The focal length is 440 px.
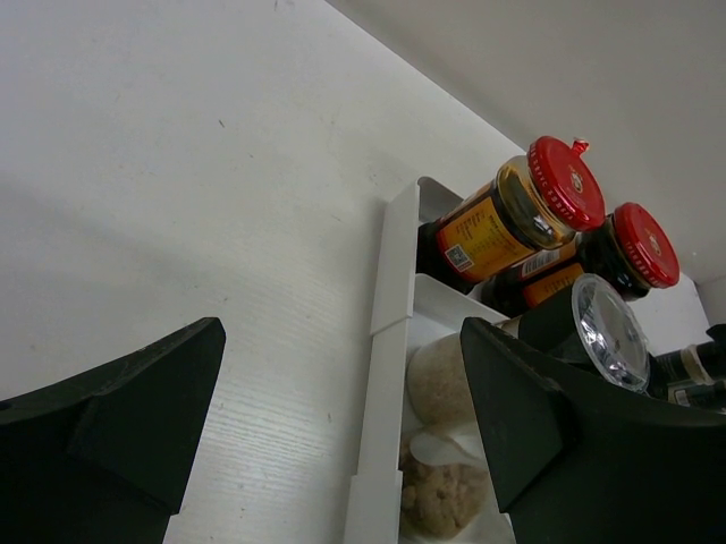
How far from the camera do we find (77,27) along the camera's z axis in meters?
0.28

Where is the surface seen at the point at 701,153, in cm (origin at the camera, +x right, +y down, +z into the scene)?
(46.1, -16.6, 58.1)

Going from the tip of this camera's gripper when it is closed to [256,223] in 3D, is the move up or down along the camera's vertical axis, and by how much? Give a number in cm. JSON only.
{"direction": "up", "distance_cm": 5.3}

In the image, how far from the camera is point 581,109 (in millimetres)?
552

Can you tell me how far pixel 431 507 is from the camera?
9.52 inches

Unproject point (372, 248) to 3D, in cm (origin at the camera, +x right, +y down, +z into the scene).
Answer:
(1.4, -2.3, 34.5)

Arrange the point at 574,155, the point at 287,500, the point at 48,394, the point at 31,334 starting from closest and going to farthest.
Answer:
1. the point at 48,394
2. the point at 31,334
3. the point at 287,500
4. the point at 574,155

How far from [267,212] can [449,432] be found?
18.5 centimetres

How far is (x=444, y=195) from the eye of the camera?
364 mm

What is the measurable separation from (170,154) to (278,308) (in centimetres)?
11.9

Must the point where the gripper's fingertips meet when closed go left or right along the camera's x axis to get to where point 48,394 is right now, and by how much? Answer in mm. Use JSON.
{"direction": "left", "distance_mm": 52}

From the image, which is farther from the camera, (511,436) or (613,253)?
(613,253)

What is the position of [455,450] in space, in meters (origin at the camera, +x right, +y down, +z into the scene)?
(0.059, 0.101, 0.259)

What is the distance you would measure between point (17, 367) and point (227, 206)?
5.63 inches

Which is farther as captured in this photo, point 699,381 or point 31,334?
point 699,381

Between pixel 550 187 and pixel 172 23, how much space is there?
0.964 ft

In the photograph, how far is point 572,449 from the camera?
75 mm

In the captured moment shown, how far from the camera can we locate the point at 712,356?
1.343 ft

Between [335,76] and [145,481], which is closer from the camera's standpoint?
[145,481]

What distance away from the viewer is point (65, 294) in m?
0.21

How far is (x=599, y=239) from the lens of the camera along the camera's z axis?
0.31m

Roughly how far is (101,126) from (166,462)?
0.23m

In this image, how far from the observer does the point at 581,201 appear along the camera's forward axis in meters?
0.26

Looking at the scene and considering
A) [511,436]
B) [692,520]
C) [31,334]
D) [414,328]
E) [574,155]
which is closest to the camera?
[692,520]

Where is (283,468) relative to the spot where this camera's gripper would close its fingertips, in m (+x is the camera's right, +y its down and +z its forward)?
(-0.034, 0.085, 0.086)

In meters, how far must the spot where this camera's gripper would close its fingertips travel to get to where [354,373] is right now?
0.14
